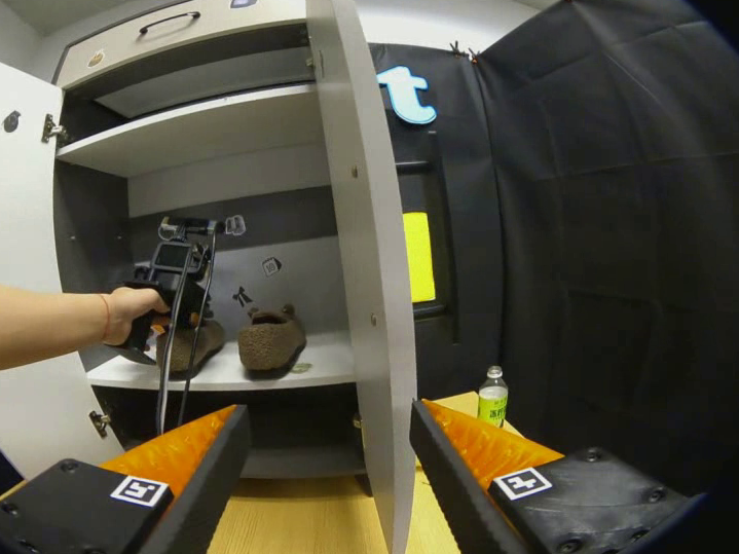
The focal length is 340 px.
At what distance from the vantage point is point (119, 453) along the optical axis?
0.382 m

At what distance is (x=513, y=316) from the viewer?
1174 millimetres

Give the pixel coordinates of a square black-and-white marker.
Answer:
(137, 489)

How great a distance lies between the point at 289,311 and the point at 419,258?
2.080ft

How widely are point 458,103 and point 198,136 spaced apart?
3.364ft

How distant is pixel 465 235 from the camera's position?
45.01 inches

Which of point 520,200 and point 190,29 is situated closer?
point 190,29

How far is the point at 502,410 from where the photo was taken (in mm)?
650

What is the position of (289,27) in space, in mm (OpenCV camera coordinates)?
(-112, -463, 377)

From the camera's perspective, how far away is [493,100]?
1.059 m

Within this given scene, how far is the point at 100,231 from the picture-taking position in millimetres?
501

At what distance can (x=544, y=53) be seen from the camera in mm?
712

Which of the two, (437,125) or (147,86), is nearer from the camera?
(147,86)

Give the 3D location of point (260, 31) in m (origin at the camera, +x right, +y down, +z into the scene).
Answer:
(-0.160, -0.457, 0.371)

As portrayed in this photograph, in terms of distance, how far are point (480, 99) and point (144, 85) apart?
1.202 meters

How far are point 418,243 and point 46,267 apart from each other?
1.024 m

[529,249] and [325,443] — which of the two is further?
[529,249]

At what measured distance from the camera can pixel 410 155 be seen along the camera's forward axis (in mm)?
1067
